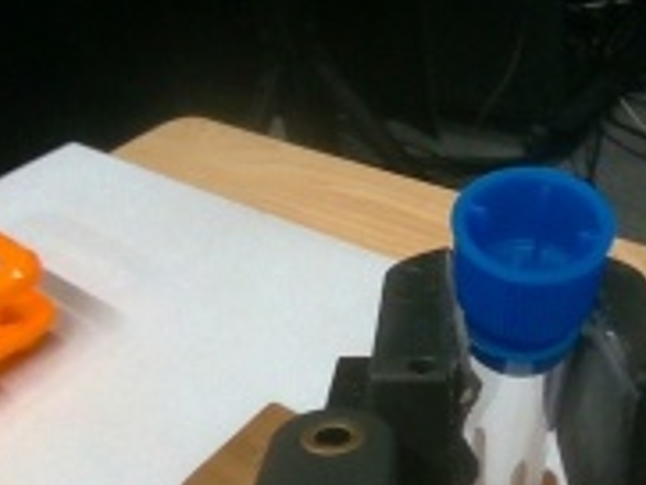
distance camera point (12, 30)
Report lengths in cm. Roughly 117.6 centimeters from the viewpoint.
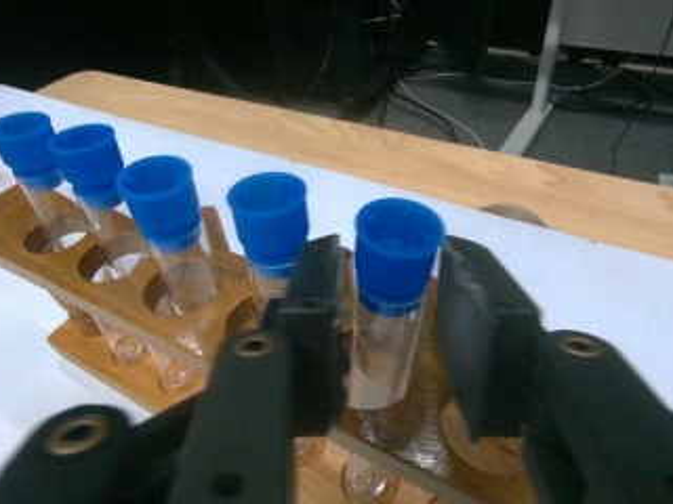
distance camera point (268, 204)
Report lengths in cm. Roughly 8.9 centimeters from the viewpoint.
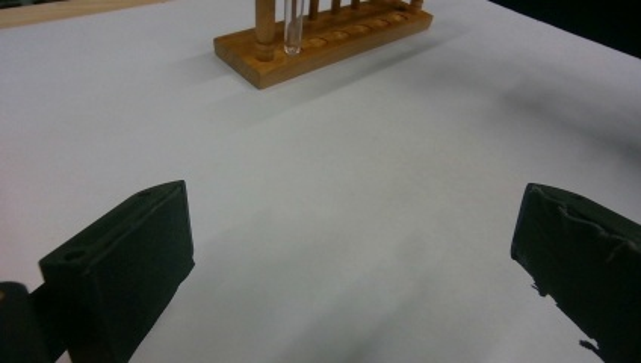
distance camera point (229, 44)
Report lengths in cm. Roughly 27.3 centimeters from the viewpoint.
